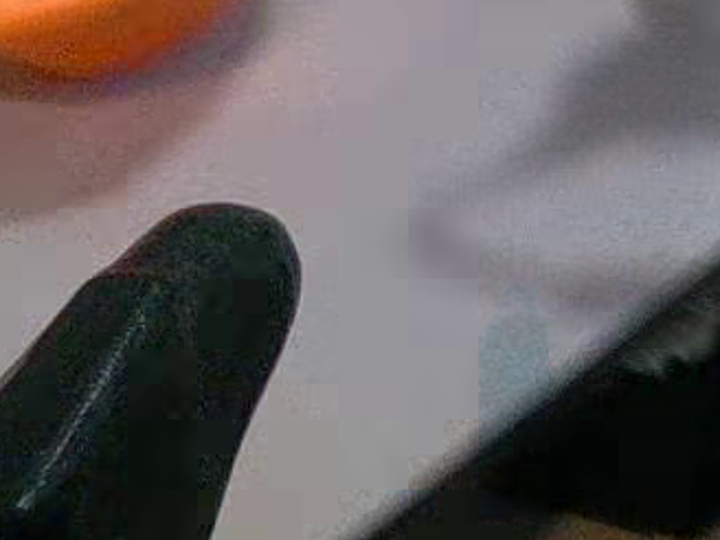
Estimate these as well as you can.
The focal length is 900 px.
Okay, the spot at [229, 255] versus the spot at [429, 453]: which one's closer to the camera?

the spot at [229, 255]

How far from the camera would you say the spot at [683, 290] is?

~22.7cm

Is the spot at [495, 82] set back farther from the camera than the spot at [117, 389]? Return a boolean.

true

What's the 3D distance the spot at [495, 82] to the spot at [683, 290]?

~10.2cm

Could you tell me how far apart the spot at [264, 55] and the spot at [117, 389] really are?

~27.5cm

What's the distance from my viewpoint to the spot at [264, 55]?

~32.9cm

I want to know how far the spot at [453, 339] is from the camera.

~23.2cm

